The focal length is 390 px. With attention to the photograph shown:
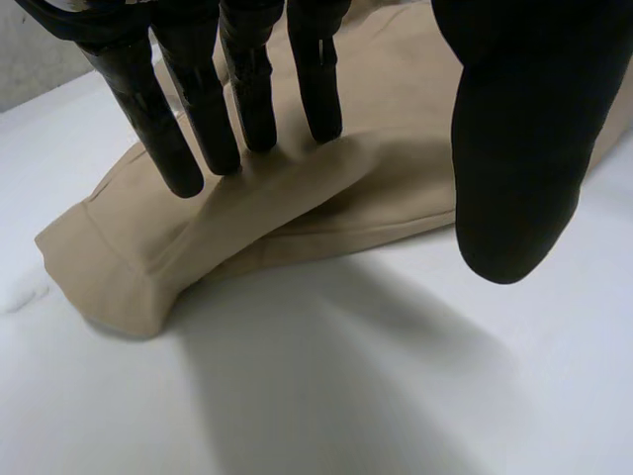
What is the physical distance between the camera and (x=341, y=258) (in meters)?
0.219

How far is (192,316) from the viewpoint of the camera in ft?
0.694

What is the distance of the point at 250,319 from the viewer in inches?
8.03

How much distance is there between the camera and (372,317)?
0.193 m

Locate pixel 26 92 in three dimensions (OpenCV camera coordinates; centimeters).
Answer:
(-44.8, -22.8, 59.2)

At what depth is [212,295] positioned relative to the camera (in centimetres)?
21.8

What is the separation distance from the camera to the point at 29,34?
56.1cm

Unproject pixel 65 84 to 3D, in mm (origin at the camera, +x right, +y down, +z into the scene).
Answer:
(-384, -239, 587)

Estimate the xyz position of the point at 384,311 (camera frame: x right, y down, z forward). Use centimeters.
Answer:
(3.3, 3.5, 19.4)

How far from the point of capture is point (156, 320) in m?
0.206

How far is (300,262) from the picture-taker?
222 millimetres

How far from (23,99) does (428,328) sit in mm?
704

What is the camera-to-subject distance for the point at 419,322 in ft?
0.614
